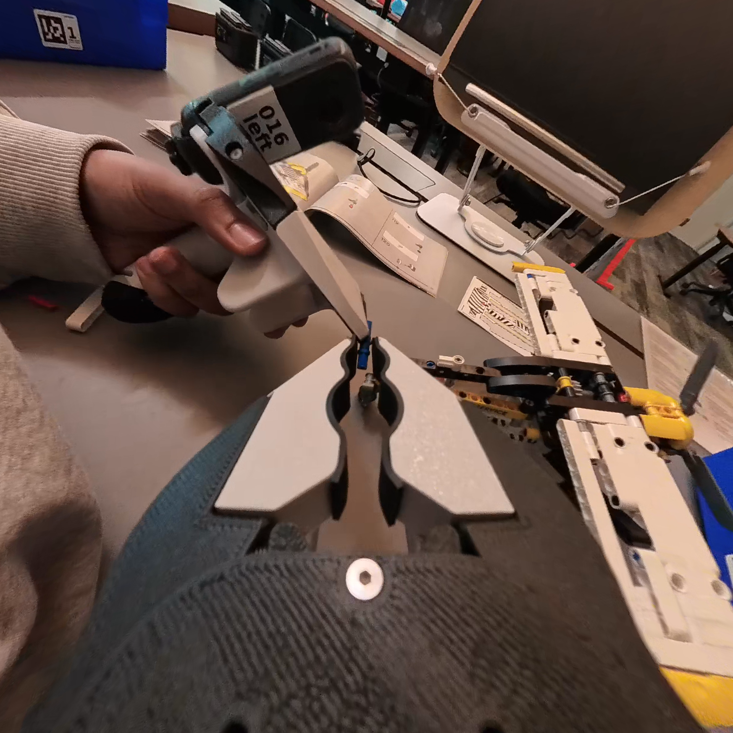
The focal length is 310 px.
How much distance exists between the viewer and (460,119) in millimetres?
384

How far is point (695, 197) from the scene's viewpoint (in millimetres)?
329

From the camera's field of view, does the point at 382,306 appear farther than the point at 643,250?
No

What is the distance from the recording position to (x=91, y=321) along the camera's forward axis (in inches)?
7.72

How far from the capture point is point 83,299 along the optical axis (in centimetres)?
20.5

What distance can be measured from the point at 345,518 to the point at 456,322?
245 millimetres

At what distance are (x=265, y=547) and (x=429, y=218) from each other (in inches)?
20.15

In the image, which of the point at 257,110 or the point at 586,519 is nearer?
the point at 586,519

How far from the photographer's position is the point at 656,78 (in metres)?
0.313

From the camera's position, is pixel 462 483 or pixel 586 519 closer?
pixel 462 483

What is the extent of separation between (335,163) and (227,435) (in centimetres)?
52.4

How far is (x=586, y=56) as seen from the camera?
1.068 feet

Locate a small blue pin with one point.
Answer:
[363,351]

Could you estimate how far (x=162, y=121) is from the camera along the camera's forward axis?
1.155 ft

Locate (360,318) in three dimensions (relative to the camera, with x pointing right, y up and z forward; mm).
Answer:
(-3, 22, 142)

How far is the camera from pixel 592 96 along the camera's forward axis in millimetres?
331

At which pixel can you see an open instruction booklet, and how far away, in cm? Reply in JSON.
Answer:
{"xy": [388, 234], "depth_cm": 39.0}

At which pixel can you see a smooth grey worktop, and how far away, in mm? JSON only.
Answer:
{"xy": [119, 396], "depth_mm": 180}

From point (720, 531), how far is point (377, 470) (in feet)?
1.059

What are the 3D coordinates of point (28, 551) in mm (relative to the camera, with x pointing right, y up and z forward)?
(-118, -64, 107)
